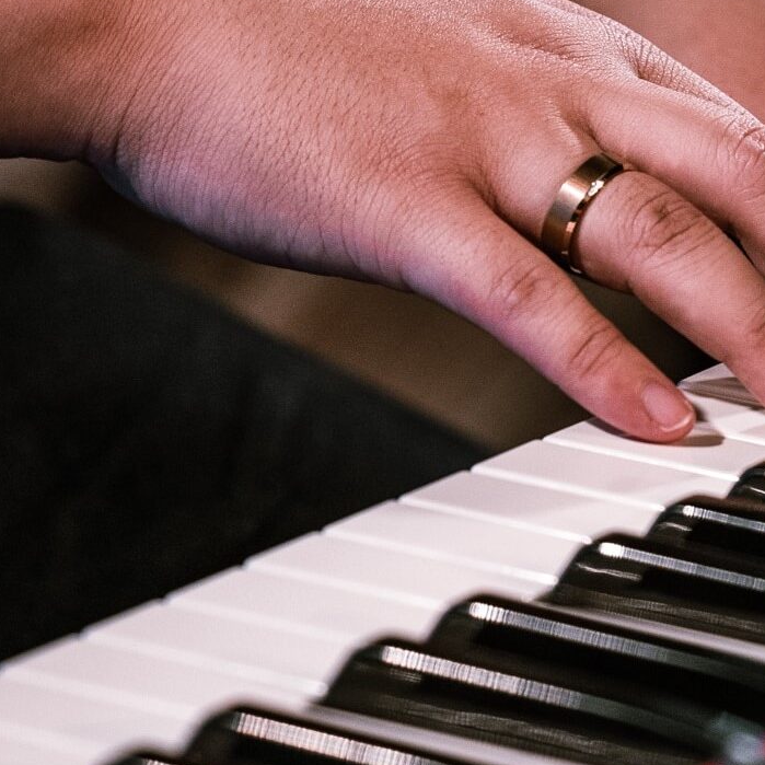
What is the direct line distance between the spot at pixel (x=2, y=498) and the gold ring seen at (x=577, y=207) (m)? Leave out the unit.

0.302

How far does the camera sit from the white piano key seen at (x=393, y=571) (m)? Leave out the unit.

0.719

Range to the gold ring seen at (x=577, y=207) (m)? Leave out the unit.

0.781

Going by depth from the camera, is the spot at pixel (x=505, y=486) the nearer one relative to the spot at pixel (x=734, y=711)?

No.

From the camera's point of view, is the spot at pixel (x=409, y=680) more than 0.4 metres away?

Yes.

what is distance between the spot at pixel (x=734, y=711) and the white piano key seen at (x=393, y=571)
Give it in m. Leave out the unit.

0.085

